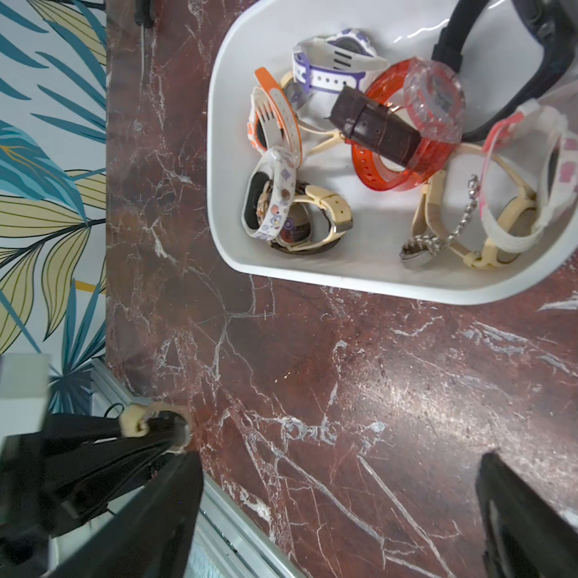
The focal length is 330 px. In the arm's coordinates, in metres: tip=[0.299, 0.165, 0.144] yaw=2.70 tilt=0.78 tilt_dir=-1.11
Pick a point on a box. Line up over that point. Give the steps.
Box: pixel (379, 286)
Going straight down, the gripper lands at: (468, 370)
Gap right in the picture ≈ -0.024 m
Gap up in the picture ≈ 0.048 m
Picture right, in the arm's axes = (cos(yaw), sin(yaw)) = (cos(2.70), sin(2.70)) = (-0.904, 0.427)
Picture up, in the arm's axes = (-sin(yaw), cos(yaw)) = (-0.427, -0.904)
Move = gap right × picture right + gap up × picture up = -0.024 × (-0.904, 0.427) + 0.048 × (-0.427, -0.904) = (0.001, -0.054) m
Goal = tip + move = (0.299, 0.165) + (0.001, -0.054) = (0.300, 0.111) m
Length of the move = √(0.001² + (-0.054)²) = 0.054 m
Lined up before moving (within 0.02 m)? 0.054 ≥ 0.02, so no
